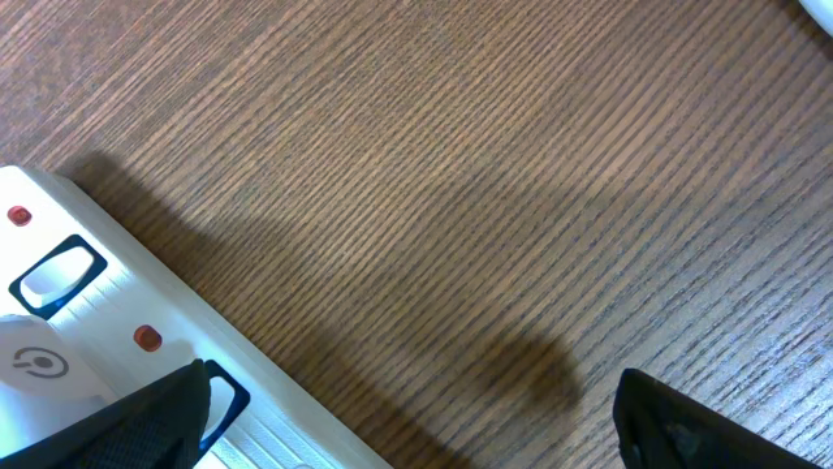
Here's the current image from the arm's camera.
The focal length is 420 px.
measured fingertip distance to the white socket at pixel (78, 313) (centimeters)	9
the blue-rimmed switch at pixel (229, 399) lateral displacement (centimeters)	5 to the left
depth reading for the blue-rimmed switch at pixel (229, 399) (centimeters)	10
